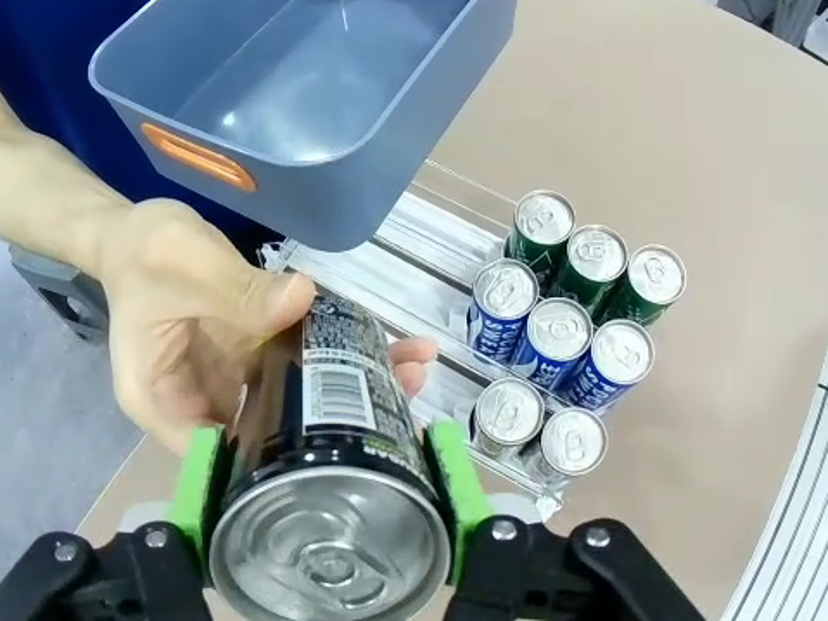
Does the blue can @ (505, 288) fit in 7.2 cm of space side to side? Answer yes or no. yes
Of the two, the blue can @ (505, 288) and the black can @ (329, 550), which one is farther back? the blue can
